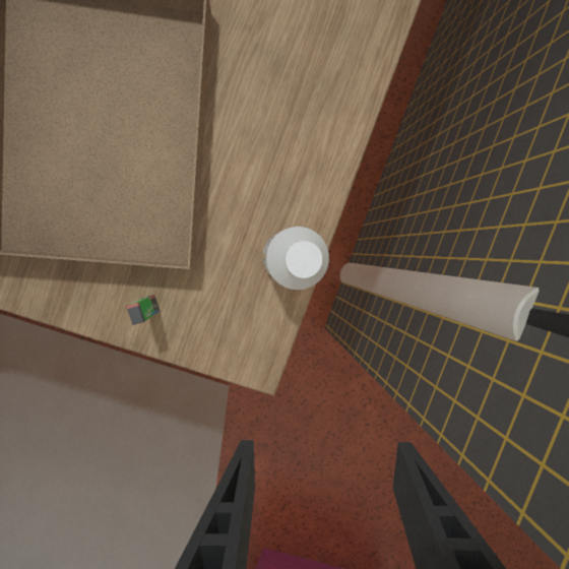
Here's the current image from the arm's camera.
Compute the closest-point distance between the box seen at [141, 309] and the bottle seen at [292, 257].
12.4 centimeters
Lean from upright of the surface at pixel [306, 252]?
90 degrees
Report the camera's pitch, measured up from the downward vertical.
8 degrees
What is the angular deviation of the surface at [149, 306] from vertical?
0 degrees
